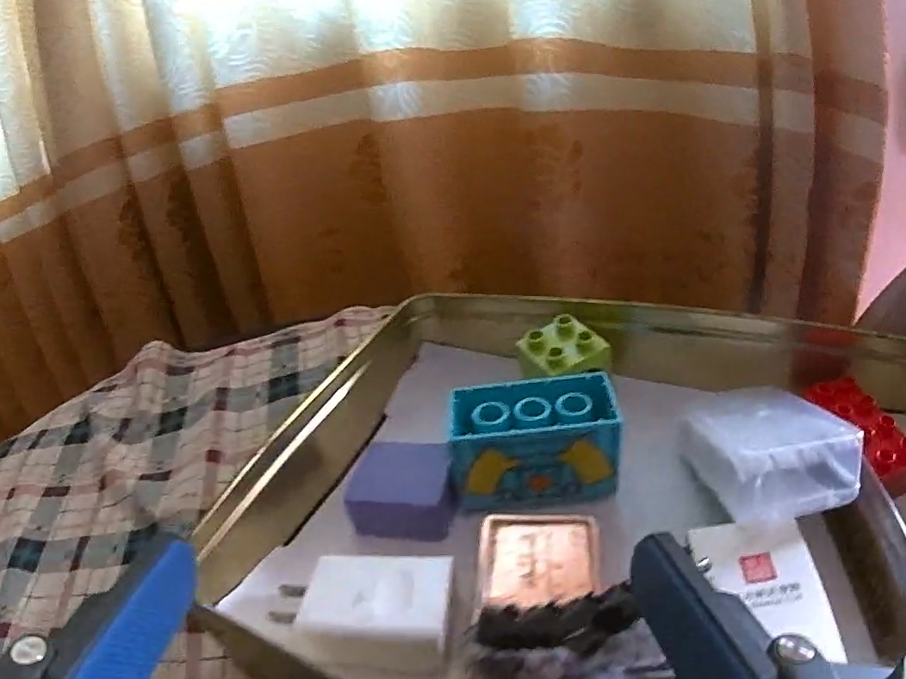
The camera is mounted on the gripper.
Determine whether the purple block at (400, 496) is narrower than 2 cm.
No
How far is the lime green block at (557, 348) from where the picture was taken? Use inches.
8.6 in
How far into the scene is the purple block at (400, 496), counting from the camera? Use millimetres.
200 mm
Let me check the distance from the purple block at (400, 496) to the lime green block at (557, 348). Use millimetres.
91 mm
